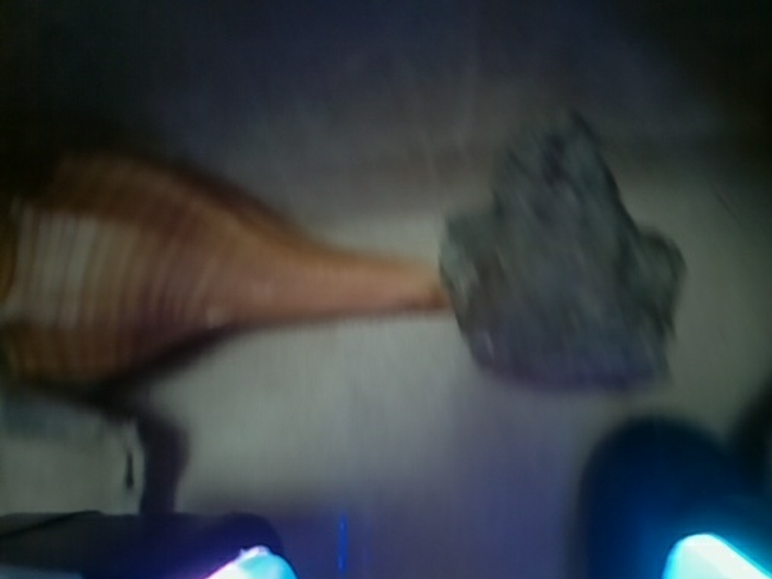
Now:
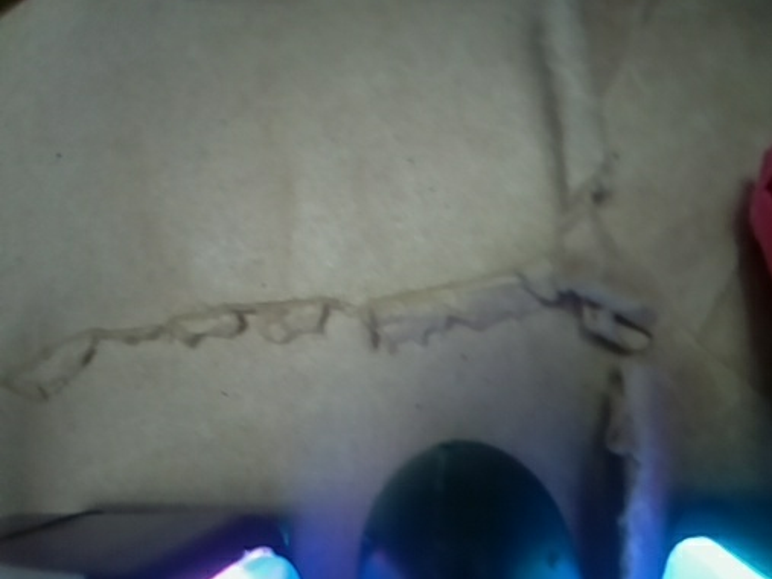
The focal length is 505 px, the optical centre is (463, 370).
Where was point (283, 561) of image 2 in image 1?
on the gripper
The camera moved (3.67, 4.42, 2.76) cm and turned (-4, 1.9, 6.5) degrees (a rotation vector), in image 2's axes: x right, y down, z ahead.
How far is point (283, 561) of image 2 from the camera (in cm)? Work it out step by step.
Match in image 1: it moves with the camera, so can't triangulate
Estimated depth ≈ 6.2 cm
